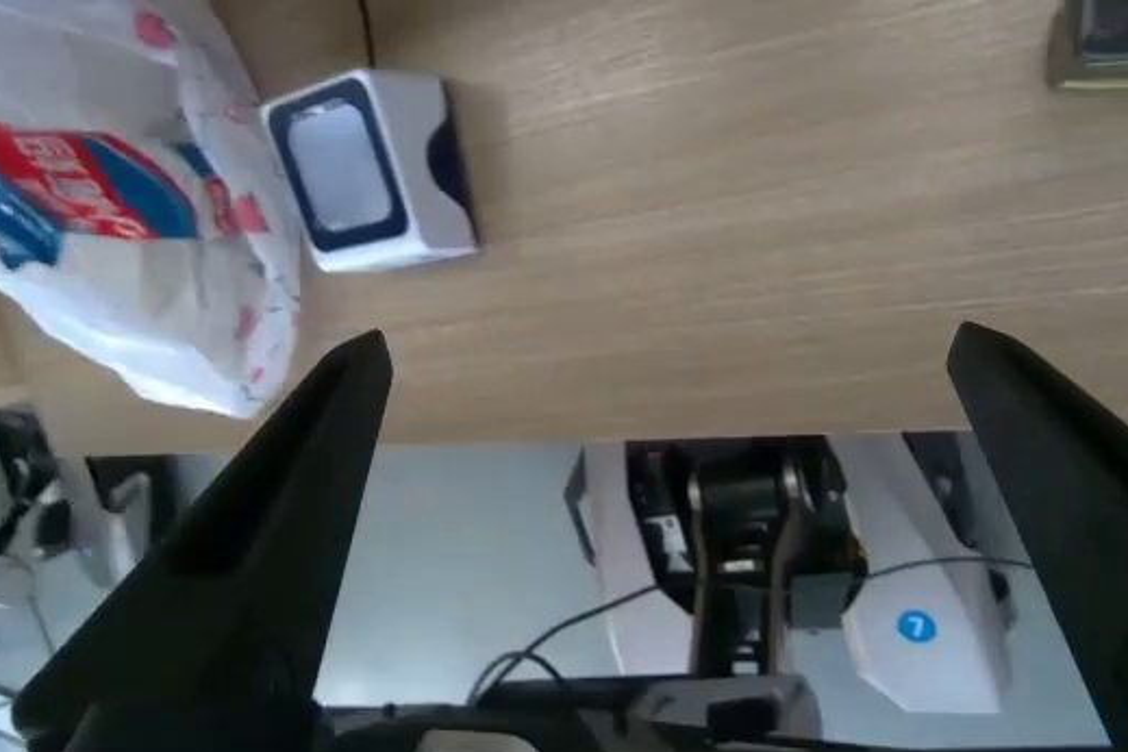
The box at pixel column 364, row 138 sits 410 mm from the camera.
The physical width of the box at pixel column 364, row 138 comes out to 105 mm.
